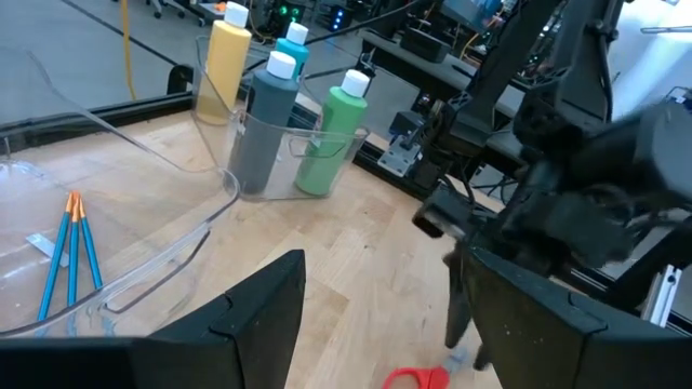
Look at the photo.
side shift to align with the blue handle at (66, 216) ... 0.246 m to the left
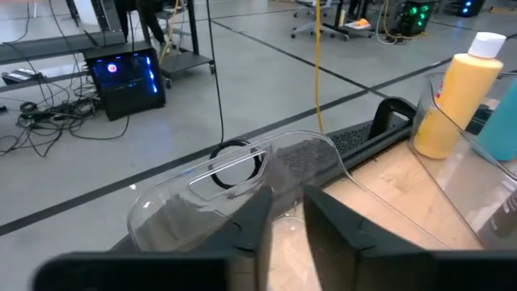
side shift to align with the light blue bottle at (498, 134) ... 0.319 m to the right
